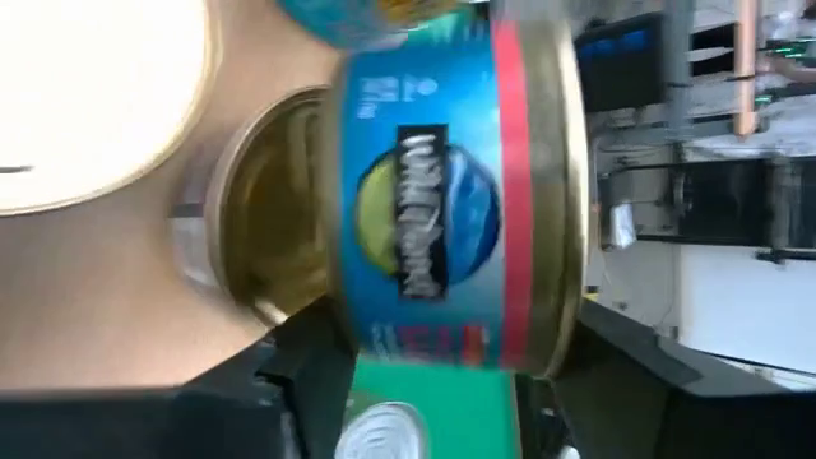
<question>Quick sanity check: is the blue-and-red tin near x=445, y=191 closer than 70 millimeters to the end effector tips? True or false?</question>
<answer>true</answer>
